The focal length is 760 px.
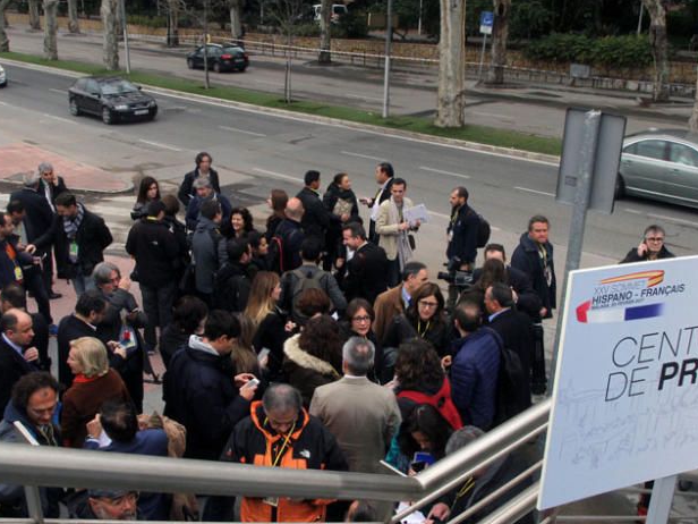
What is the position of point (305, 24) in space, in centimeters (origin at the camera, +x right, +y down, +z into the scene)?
(-331, -1807, 5846)

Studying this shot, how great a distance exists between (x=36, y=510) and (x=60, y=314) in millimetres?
8845

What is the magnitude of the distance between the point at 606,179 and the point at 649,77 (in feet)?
121

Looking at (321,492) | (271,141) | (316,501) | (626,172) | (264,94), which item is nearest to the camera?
(321,492)

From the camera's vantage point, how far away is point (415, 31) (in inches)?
2314

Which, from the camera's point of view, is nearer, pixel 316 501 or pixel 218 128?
pixel 316 501

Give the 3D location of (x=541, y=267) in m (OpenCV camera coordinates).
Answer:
(2.03, 0.06, 7.96)

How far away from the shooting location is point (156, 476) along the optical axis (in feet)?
6.34

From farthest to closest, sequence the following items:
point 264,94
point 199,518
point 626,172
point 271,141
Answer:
point 264,94 → point 271,141 → point 626,172 → point 199,518

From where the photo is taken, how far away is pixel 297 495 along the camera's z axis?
88.8 inches

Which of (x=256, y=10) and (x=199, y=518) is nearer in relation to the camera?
(x=199, y=518)

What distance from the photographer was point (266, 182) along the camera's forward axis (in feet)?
58.9

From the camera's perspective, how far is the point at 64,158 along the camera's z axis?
793 inches

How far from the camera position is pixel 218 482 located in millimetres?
2071

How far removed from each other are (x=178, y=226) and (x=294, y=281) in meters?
2.53

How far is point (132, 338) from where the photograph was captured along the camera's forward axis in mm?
6303

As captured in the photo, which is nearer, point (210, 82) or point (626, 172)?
point (626, 172)

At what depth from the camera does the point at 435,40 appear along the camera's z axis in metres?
52.0

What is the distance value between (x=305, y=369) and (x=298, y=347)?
6.7 inches

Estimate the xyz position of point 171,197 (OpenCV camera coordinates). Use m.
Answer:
(-2.03, -0.73, 8.79)

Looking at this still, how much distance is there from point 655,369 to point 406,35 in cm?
5599

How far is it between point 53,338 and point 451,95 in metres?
17.2

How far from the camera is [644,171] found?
53.9 ft
